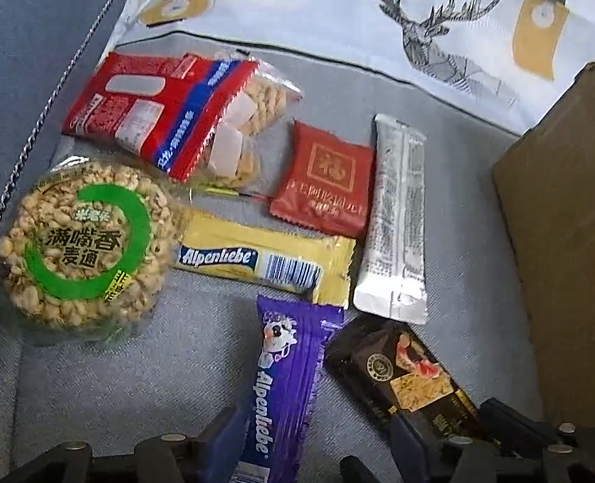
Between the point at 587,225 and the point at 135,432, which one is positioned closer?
the point at 135,432

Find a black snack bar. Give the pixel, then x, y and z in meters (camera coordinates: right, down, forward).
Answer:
(403, 384), at (0.048, 0.064, 0.196)

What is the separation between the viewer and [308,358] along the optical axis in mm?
162

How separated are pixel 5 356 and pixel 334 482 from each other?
157 millimetres

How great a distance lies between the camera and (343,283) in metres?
0.22

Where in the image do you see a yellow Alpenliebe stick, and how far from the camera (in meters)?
(265,261), 0.209 meters

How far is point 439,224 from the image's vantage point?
0.28 m

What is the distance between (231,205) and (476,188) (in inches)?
7.02

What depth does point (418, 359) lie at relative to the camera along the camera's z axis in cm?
20.6

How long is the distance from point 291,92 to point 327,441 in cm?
19.2

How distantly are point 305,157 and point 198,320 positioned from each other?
0.369ft

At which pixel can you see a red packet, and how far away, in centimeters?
(323, 178), 25.7 centimeters

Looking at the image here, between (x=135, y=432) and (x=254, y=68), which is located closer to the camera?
(x=135, y=432)

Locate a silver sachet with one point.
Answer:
(394, 224)

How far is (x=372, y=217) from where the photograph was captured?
0.25m

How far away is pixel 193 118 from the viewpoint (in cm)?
19.6

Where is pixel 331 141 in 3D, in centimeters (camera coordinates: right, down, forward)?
(2.0, -6.2, 27.8)

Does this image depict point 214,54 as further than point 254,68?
Yes

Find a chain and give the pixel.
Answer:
(1, 206)

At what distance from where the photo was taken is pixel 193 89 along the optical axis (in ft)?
0.66

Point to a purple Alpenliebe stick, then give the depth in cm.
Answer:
[274, 420], 15.3 cm

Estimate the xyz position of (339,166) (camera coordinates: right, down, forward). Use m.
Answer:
(0.024, -0.044, 0.265)

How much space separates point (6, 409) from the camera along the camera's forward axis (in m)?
0.15
